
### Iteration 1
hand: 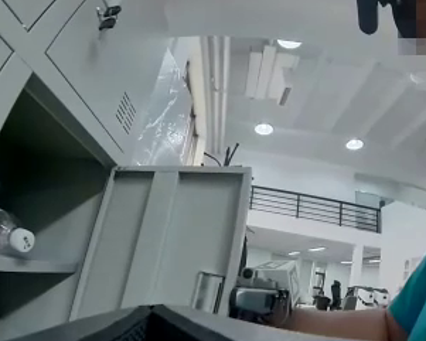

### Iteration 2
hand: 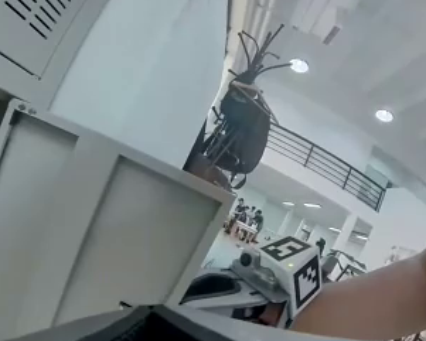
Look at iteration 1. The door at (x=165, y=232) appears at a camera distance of 36.1 cm.
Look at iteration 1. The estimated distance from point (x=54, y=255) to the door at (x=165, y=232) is 25.4 cm.
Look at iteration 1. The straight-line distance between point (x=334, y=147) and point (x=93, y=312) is 685.6 cm.
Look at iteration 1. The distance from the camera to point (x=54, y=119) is 24.3 cm.
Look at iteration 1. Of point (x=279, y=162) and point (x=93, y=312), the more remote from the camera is point (x=279, y=162).
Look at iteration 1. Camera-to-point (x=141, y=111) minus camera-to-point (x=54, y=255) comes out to 13.6 cm.
